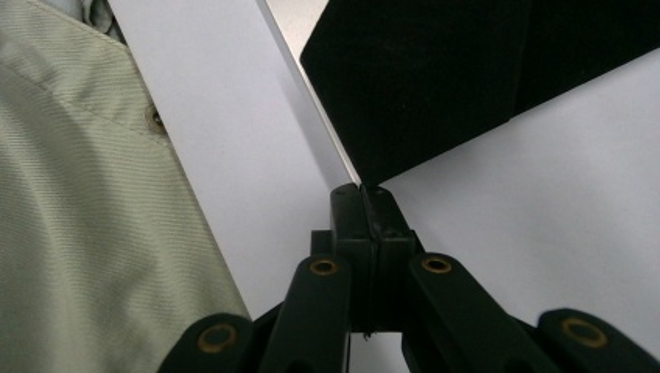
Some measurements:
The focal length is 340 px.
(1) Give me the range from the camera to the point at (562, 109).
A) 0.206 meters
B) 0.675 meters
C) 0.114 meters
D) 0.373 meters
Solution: C
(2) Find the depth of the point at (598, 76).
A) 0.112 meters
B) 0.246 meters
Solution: A
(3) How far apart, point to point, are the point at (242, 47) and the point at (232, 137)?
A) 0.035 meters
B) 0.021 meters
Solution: A
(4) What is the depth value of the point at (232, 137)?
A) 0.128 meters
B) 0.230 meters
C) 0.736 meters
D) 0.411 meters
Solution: A
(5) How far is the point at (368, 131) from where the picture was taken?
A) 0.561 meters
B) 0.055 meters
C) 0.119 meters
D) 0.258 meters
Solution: C
